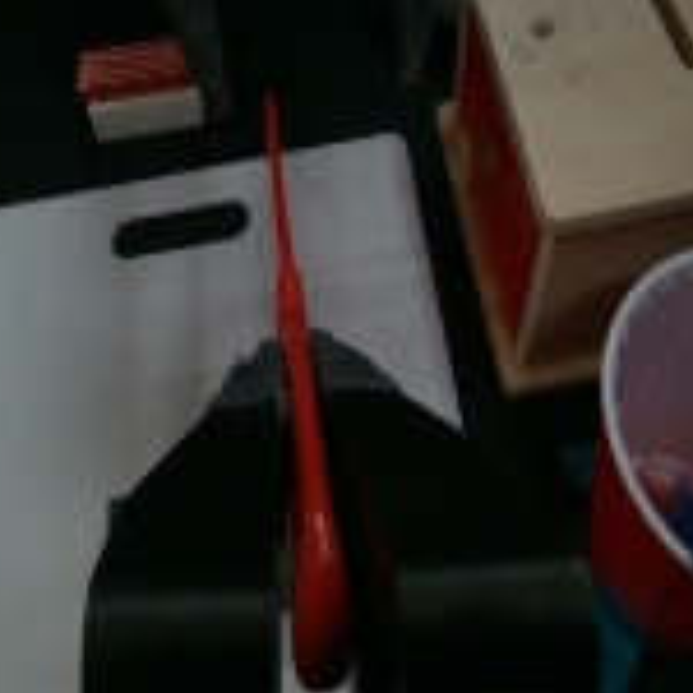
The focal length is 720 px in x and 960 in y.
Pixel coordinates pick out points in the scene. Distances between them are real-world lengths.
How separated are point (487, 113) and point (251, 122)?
0.536 feet

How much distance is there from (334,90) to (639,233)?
0.708 ft

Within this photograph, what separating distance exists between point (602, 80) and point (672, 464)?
0.138 m

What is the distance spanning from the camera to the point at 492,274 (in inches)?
15.22

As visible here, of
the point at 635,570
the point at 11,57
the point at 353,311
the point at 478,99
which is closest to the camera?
the point at 635,570

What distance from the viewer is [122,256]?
407mm

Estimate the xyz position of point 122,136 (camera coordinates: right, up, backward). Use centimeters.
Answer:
(-14.1, 9.9, -43.9)

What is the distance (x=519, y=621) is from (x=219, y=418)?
4.8 centimetres

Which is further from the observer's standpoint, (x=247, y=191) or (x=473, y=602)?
(x=247, y=191)

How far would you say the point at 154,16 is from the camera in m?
0.486

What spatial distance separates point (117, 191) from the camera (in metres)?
0.424

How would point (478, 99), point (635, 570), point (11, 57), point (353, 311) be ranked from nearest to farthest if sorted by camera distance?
point (635, 570), point (478, 99), point (353, 311), point (11, 57)

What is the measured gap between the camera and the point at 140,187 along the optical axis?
425 millimetres

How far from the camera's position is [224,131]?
17.47 inches

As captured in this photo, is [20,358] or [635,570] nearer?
[635,570]

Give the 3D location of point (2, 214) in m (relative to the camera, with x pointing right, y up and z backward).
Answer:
(-0.210, 0.060, -0.419)

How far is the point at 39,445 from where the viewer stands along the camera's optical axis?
360 millimetres

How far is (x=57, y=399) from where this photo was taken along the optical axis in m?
0.370

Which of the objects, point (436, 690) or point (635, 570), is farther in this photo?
point (635, 570)

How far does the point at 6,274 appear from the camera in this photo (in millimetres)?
402

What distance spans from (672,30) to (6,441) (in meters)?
0.347

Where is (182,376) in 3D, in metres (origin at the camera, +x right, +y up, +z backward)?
(-0.087, -0.012, -0.377)

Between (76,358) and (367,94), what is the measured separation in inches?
8.48
